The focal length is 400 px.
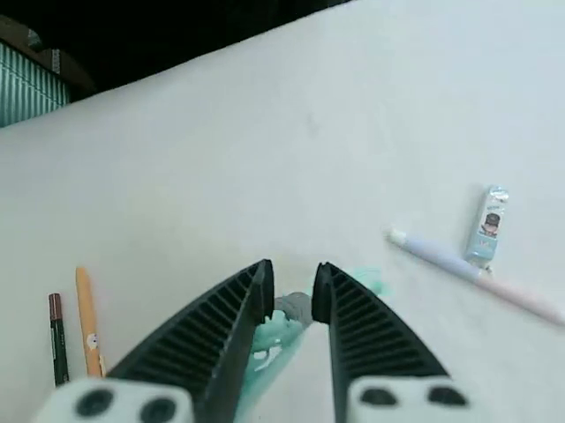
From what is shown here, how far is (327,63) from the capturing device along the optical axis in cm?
40.3

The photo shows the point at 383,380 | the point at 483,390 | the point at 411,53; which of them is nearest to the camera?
the point at 383,380

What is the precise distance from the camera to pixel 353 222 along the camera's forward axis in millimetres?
349

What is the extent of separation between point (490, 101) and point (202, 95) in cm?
28.2

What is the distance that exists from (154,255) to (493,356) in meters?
0.300

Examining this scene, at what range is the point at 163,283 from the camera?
1.215 feet

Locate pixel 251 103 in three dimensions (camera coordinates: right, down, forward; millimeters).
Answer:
(-41, -111, 409)

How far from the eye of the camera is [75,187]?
42.4 cm

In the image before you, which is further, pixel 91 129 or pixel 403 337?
pixel 91 129

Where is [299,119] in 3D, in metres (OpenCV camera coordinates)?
(0.008, -0.091, 0.391)

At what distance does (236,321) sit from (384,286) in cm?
24.1

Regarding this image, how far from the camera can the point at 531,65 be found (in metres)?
0.359

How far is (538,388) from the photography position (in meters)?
0.287

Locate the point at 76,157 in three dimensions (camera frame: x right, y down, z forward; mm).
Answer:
(-234, -60, 436)

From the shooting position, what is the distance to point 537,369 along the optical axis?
0.953ft

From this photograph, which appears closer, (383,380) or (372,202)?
(383,380)

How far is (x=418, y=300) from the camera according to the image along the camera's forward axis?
0.320 m

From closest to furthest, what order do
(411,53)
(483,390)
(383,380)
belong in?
(383,380) → (483,390) → (411,53)

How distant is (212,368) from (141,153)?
0.371 m

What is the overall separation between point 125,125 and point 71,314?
201 mm

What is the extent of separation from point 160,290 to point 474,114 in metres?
0.327

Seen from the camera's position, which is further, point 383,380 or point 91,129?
point 91,129

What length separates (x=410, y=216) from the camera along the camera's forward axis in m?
0.341
